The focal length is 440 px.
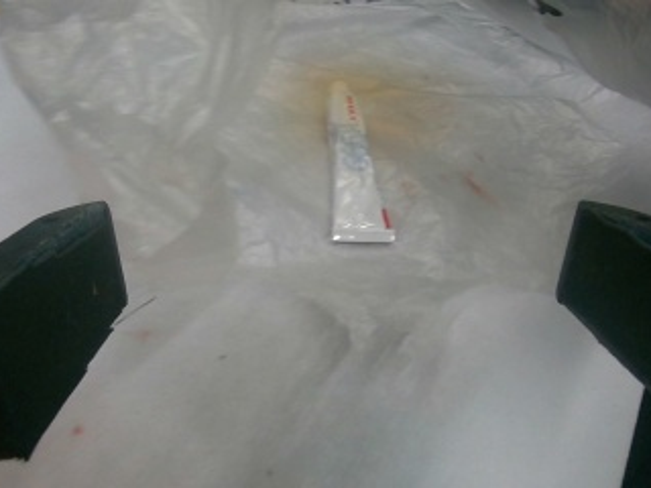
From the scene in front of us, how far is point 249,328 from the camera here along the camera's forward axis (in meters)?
0.198

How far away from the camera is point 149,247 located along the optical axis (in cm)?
21.8

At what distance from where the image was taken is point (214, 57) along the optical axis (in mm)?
321

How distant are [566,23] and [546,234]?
0.115 metres

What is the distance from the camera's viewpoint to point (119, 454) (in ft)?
0.523

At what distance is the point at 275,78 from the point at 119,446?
10.02 inches

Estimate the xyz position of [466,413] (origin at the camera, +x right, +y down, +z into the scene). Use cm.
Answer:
(6.0, 7.2, 18.8)

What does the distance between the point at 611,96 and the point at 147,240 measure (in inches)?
14.48

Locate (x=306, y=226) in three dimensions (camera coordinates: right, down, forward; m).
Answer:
(-0.011, -0.009, 0.240)

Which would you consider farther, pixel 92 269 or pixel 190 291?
pixel 190 291

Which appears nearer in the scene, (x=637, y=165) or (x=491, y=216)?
(x=491, y=216)

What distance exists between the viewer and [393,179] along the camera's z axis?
10.70 inches

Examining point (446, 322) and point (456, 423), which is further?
point (446, 322)

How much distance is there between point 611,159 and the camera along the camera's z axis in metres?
0.307

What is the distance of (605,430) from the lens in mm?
191

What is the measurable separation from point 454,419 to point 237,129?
208 millimetres

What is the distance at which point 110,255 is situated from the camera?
7.2 cm

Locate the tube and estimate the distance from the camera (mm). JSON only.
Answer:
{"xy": [354, 167], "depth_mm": 262}
